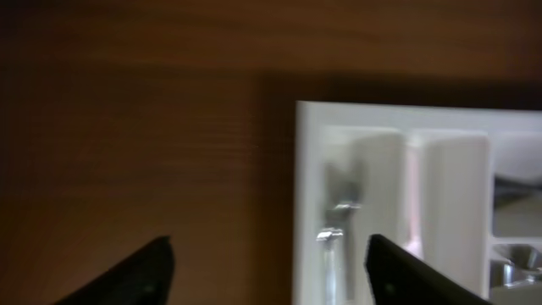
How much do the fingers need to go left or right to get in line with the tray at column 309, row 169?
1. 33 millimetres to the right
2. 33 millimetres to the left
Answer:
1
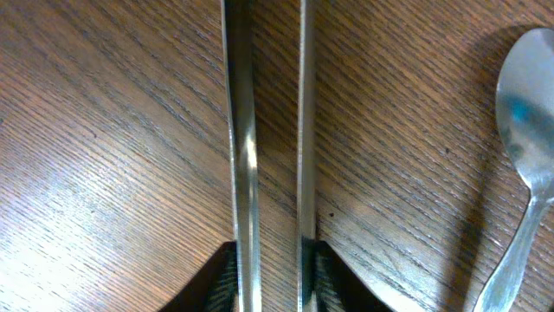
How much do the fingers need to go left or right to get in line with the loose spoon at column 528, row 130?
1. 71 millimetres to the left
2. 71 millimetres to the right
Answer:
2
